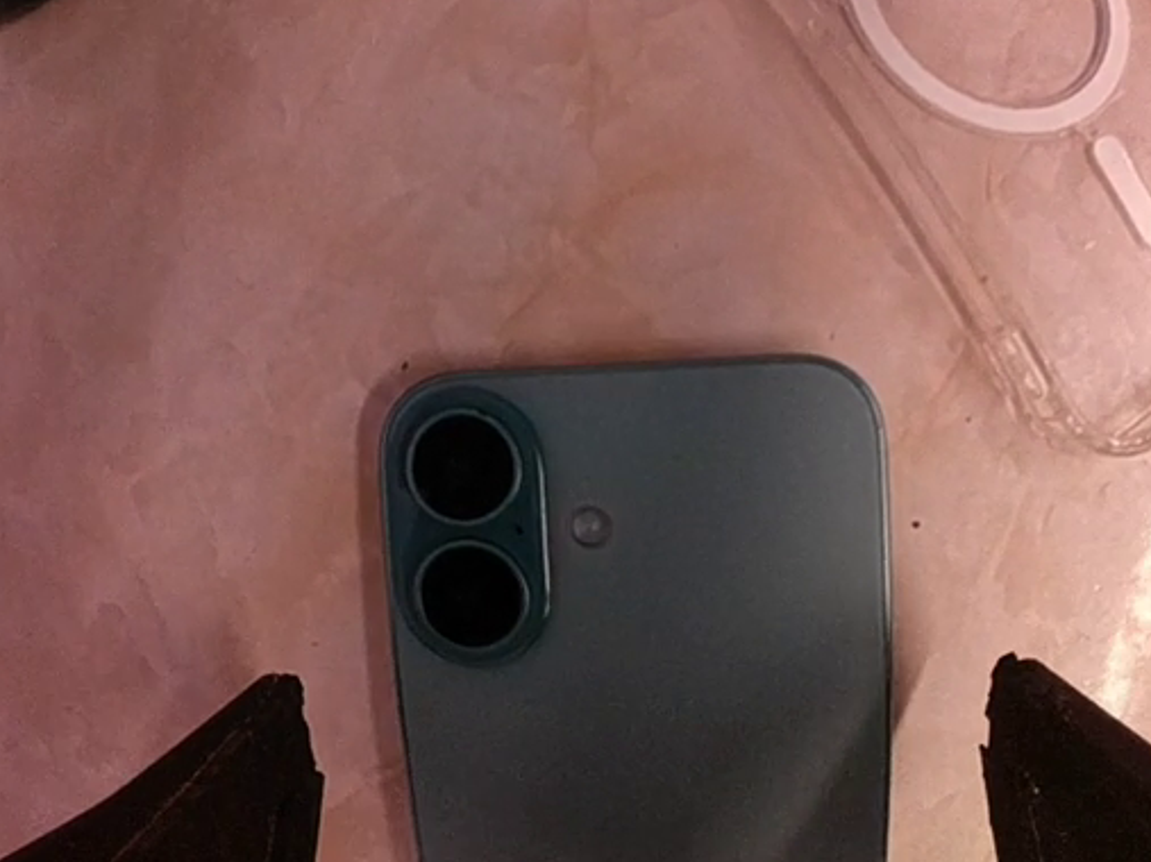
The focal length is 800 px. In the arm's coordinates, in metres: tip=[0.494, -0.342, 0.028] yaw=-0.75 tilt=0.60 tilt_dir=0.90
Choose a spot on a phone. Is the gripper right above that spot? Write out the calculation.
Phone: pixel (639, 552)
Spot straight below the gripper: (651, 696)
Error right in the picture ≈ -0.001 m
Error up in the picture ≈ 0.021 m
Picture right, in the arm's axes = (cos(yaw), sin(yaw)) = (cos(-0.75), sin(-0.75)) = (0.732, -0.682)
Picture up, in the arm's axes = (-sin(yaw), cos(yaw)) = (0.682, 0.732)
Move = error right × picture right + error up × picture up = -0.001 × (0.732, -0.682) + 0.021 × (0.682, 0.732) = (0.014, 0.016) m
Goal = tip + move = (0.494, -0.342) + (0.014, 0.016) = (0.508, -0.326) m
Distance to move = √(0.014² + 0.016²) = 0.021 m
Lined up (within 0.02 m)? 0.021 ≥ 0.02, so no
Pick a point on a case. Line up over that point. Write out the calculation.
Case: pixel (1022, 62)
Spot straight below the gripper: (651, 696)
Error right in the picture ≈ 0.065 m
Error up in the picture ≈ 0.096 m
Picture right, in the arm's axes = (cos(yaw), sin(yaw)) = (cos(-0.75), sin(-0.75)) = (0.732, -0.682)
Picture up, in the arm's axes = (-sin(yaw), cos(yaw)) = (0.682, 0.732)
Move = error right × picture right + error up × picture up = 0.065 × (0.732, -0.682) + 0.096 × (0.682, 0.732) = (0.113, 0.026) m
Goal = tip + move = (0.494, -0.342) + (0.113, 0.026) = (0.607, -0.316) m
Distance to move = √(0.113² + 0.026²) = 0.116 m
Lined up before moving (within 0.02 m)? 0.116 ≥ 0.02, so no
